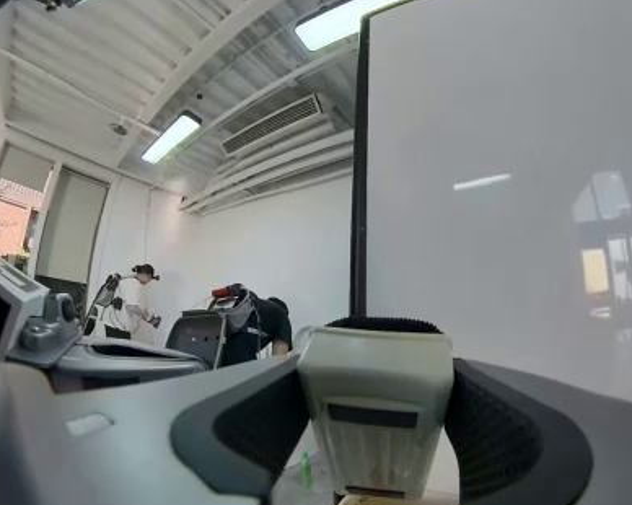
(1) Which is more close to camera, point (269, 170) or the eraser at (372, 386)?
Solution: eraser at (372, 386)
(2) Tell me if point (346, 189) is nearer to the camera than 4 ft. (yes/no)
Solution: no
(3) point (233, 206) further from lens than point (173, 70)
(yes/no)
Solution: yes
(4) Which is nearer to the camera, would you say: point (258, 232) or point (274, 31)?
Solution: point (274, 31)
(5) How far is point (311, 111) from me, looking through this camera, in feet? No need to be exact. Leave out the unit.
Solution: 6
